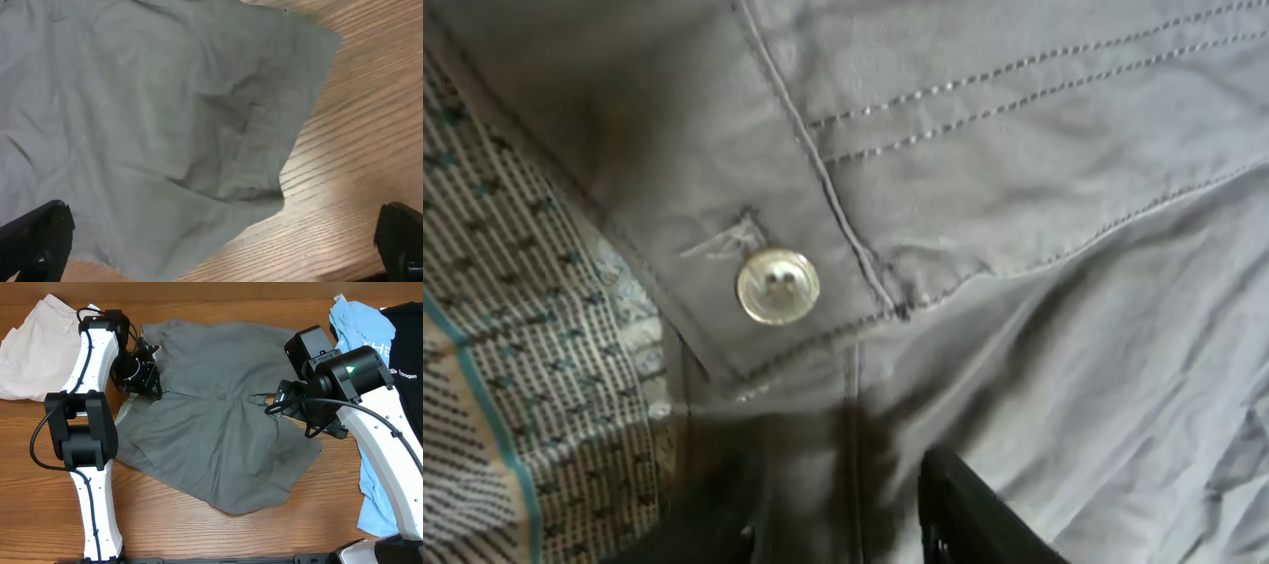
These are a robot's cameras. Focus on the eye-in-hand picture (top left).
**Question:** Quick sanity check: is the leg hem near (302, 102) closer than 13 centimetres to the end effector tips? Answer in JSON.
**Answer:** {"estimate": false}

